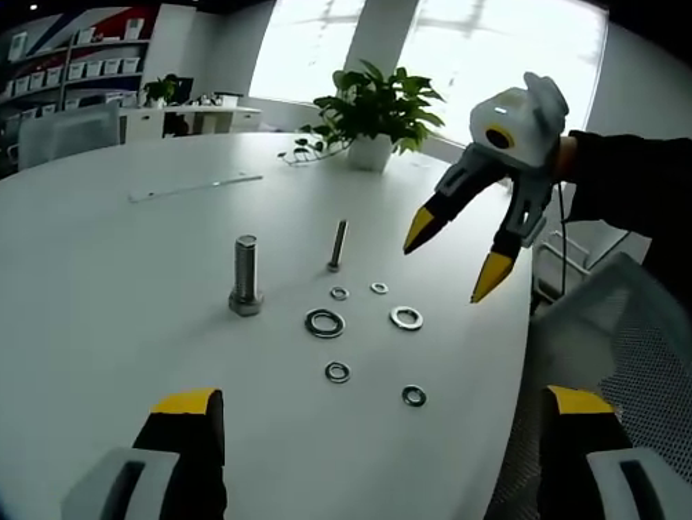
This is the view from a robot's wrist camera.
The distance between the lens and the spot at column 280, row 464 is 14 cm.
The spot at column 556, row 58 has a depth from the camera of 149 cm.
From where the picture was taken, the spot at column 134, row 305 is about 21 cm away.
Looking at the spot at column 123, row 293 and the spot at column 287, row 50, the camera sits closer to the spot at column 123, row 293.
Behind the spot at column 530, row 275, at a greater camera distance, sits the spot at column 275, row 106, by 287 cm.
Between the spot at column 275, row 106 and the spot at column 530, row 275, the distance is 373 cm.
Going straight from the spot at column 556, row 58 to the spot at column 280, row 464 covers 282 cm.
